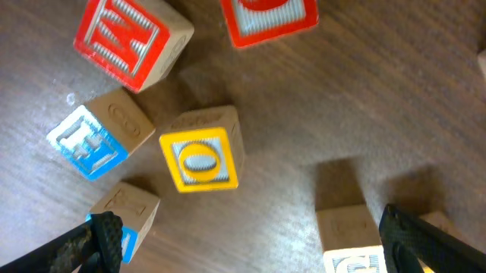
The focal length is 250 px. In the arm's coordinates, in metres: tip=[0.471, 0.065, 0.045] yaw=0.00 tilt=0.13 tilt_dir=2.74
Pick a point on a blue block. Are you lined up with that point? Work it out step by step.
Blue block: at (80, 137)
Where the gripper would land: (252, 161)
Error right in the picture ≈ -0.076 m
Error up in the picture ≈ 0.024 m
Picture right, in the arm's axes = (cos(yaw), sin(yaw)) = (cos(0.00), sin(0.00)) = (1.000, 0.000)
Picture up, in the arm's axes = (-sin(yaw), cos(yaw)) = (0.000, 1.000)
Move = error right × picture right + error up × picture up = -0.076 × (1.000, 0.000) + 0.024 × (0.000, 1.000) = (-0.076, 0.024) m
Target = tip + move = (0.471, 0.065) + (-0.076, 0.024) = (0.395, 0.089) m
Length of the move = √((-0.076)² + 0.024²) = 0.080 m
Lined up (within 0.02 m)? 0.080 ≥ 0.02, so no
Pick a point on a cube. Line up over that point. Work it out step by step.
Cube: at (103, 131)
Where the gripper would land: (252, 161)
Error right in the picture ≈ -0.064 m
Error up in the picture ≈ 0.028 m
Picture right, in the arm's axes = (cos(yaw), sin(yaw)) = (cos(0.00), sin(0.00)) = (1.000, 0.000)
Picture up, in the arm's axes = (-sin(yaw), cos(yaw)) = (0.000, 1.000)
Move = error right × picture right + error up × picture up = -0.064 × (1.000, 0.000) + 0.028 × (0.000, 1.000) = (-0.064, 0.028) m
Target = tip + move = (0.471, 0.065) + (-0.064, 0.028) = (0.407, 0.093) m
Length of the move = √((-0.064)² + 0.028²) = 0.070 m
Lined up to begin with (within 0.02 m)? 0.070 ≥ 0.02, so no
